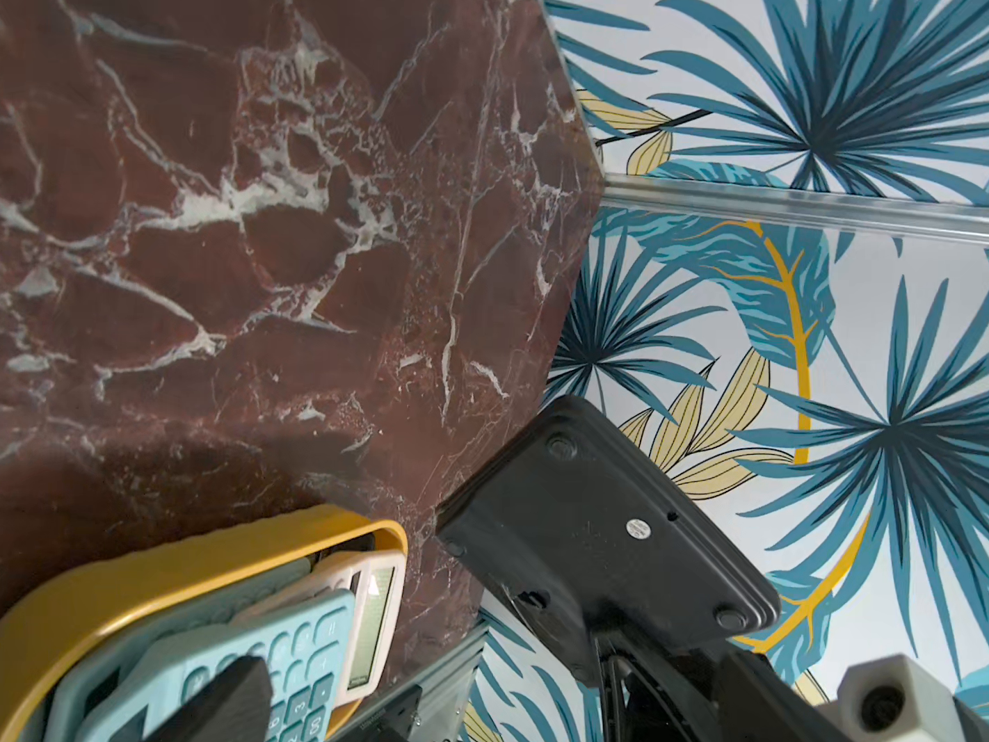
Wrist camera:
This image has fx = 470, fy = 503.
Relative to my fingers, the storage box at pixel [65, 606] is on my left.
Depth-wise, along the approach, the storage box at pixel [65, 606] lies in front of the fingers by 0.081 metres.
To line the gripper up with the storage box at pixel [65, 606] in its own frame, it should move 0.184 metres left and 0.074 metres down.
